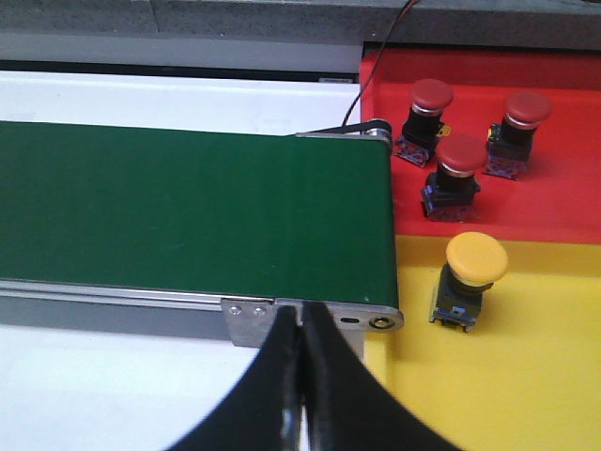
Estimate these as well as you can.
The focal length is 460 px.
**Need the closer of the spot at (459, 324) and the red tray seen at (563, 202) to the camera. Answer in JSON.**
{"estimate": "spot at (459, 324)"}

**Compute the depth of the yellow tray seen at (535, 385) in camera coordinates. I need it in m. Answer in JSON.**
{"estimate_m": 0.318}

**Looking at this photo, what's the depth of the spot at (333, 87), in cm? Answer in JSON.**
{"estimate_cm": 53.5}

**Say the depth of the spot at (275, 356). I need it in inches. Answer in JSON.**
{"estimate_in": 3.4}

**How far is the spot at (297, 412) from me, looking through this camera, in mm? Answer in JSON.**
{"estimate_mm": 74}

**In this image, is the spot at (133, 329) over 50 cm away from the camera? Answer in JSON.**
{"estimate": false}

